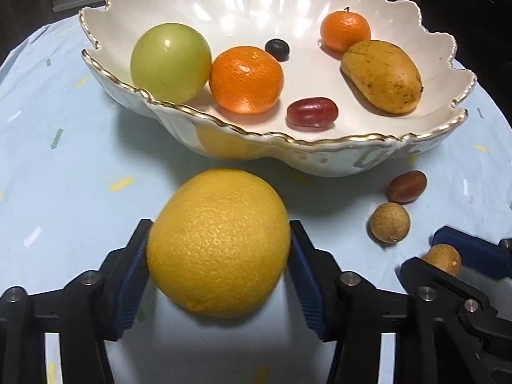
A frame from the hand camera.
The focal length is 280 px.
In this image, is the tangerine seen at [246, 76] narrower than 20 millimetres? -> no
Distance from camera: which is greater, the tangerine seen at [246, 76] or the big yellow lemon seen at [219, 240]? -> Farther: the tangerine
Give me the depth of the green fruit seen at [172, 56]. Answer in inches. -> About 5.3 inches from the camera.
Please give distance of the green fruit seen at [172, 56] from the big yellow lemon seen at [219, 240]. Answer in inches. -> Just about 3.8 inches.
